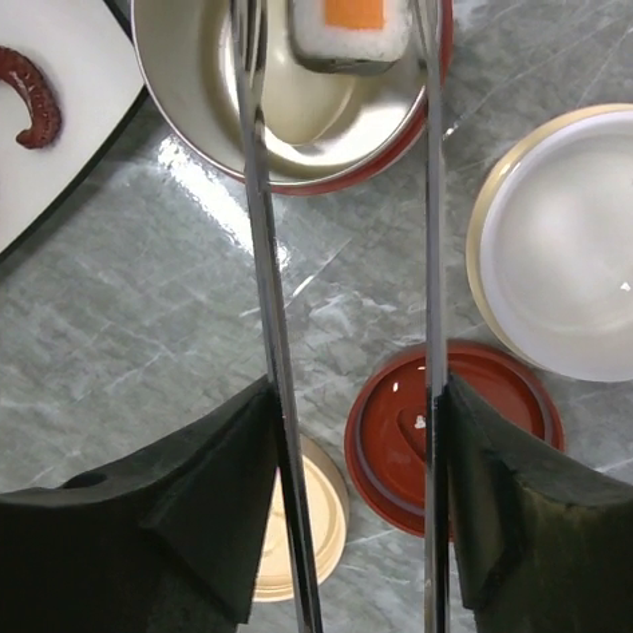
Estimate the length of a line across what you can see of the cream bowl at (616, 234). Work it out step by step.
Real size: about 11.1 cm
Opposite edges: (614, 106), (614, 380)
Size in pixels = 380 - 106 = 274 px
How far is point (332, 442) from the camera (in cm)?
31.1
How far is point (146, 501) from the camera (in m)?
0.066
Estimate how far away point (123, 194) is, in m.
0.285
